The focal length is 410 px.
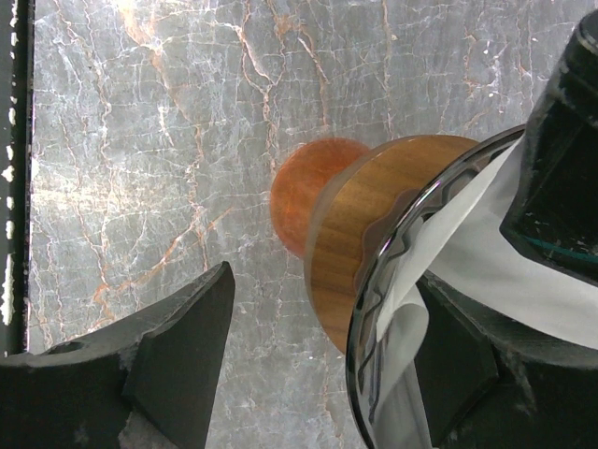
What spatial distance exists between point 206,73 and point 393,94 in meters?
0.127

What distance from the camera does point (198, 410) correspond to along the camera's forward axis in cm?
10.8

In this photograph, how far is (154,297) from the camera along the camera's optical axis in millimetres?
279

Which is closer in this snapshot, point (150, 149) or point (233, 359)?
point (150, 149)

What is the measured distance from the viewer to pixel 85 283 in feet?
0.877

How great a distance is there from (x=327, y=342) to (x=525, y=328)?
246 millimetres

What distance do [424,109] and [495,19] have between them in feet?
0.276

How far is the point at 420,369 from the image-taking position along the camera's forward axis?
4.66 inches

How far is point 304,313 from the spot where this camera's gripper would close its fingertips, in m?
0.165

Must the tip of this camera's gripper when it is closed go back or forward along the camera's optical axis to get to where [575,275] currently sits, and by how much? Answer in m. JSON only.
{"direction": "back", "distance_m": 0.048}

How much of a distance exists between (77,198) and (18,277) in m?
0.061

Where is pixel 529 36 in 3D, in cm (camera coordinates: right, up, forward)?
(17.4, 14.2, 29.4)

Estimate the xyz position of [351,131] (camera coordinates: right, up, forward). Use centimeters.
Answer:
(3.7, 6.5, 28.1)

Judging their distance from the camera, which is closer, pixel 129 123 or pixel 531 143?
pixel 531 143

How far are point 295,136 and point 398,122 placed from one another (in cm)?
7.6

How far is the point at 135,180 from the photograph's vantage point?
0.259 metres

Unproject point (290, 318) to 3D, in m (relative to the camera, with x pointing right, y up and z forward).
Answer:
(-0.006, -0.071, 0.305)

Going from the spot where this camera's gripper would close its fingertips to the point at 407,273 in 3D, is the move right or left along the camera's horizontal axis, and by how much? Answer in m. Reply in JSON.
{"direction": "right", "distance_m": 0.021}

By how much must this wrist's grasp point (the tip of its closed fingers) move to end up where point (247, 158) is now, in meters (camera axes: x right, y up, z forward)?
(-0.041, 0.061, 0.122)

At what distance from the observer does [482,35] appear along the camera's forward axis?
0.286 metres

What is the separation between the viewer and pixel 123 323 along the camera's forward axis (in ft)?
0.305

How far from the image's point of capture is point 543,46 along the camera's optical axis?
29.8 cm

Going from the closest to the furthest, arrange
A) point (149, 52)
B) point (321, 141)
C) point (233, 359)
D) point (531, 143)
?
point (531, 143) < point (149, 52) < point (321, 141) < point (233, 359)

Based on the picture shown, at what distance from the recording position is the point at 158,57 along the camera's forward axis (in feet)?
0.807

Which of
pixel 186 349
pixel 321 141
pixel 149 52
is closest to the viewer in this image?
pixel 186 349

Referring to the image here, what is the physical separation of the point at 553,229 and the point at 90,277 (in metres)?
0.262

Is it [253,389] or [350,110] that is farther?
[253,389]
